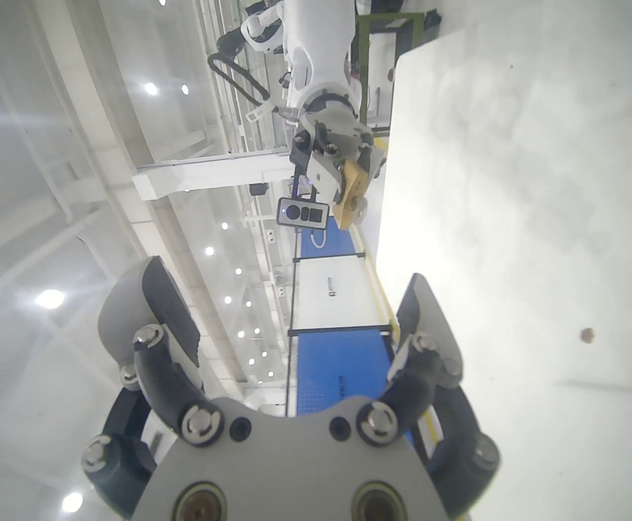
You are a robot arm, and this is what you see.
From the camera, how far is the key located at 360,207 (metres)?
0.174 metres.
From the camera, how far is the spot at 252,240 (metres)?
5.434 metres.
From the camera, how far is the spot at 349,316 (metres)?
2.773 metres.
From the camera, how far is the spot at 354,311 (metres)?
2.827 metres.
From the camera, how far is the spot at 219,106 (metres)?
4.401 metres.
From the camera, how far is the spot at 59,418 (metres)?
2.571 metres.
